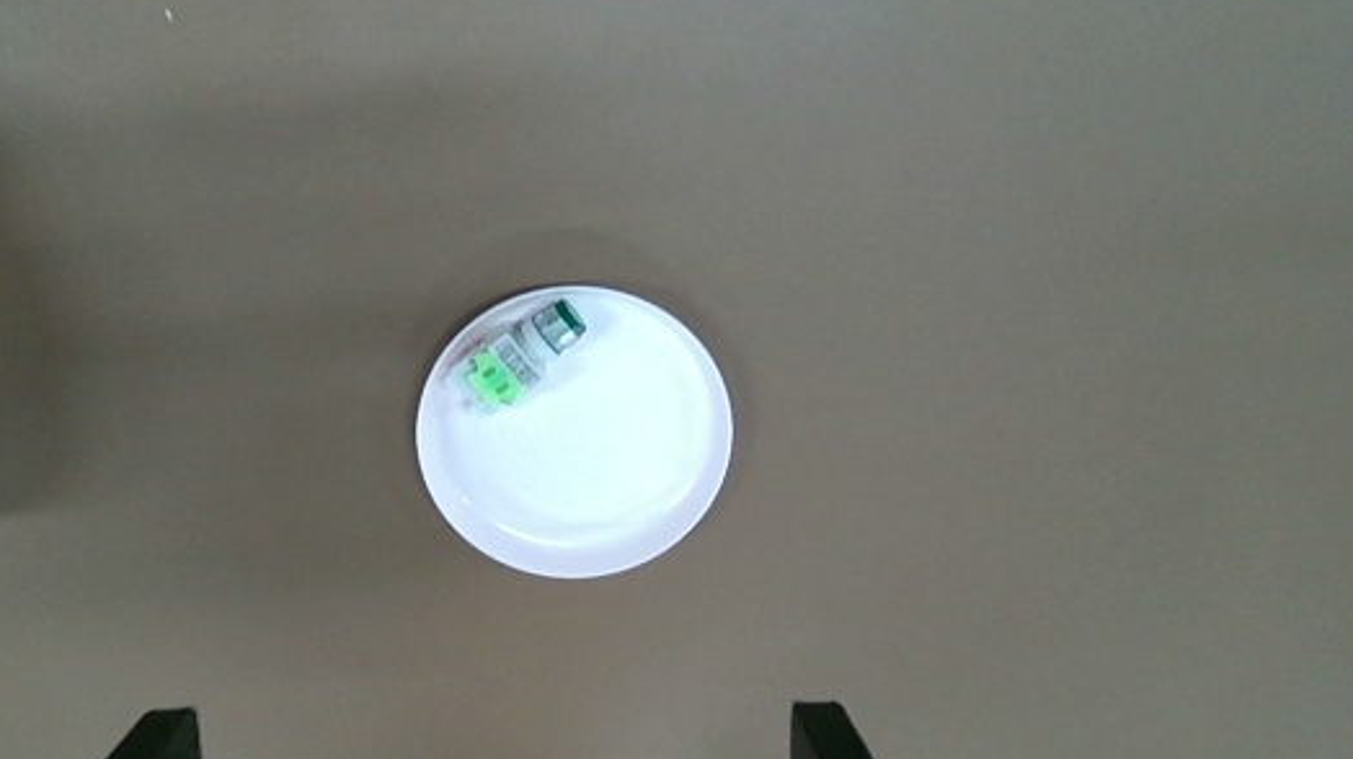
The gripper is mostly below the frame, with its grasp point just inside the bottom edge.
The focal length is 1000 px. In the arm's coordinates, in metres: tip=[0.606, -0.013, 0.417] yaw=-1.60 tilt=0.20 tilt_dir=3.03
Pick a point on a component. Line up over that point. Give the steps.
Component: at (515, 360)
Going straight down, the gripper lands at: (546, 237)
Gap right in the image ~ -0.018 m
Gap up in the image ~ -0.063 m
Image right, in the arm's axes = (cos(yaw), sin(yaw)) = (cos(-1.60), sin(-1.60)) = (-0.029, -1.000)
Image up, in the arm's axes = (-sin(yaw), cos(yaw)) = (1.000, -0.029)
Move = gap right * image right + gap up * image up = -0.018 * (-0.029, -1.000) + (-0.063) * (1.000, -0.029) = (-0.062, 0.020) m
Target = tip + move = (0.606, -0.013) + (-0.062, 0.020) = (0.544, 0.007) m
Length of the move = sqrt((-0.062)**2 + 0.020**2) = 0.065 m
Lined up before moving (within 0.02 m)? 0.065 >= 0.02, so no
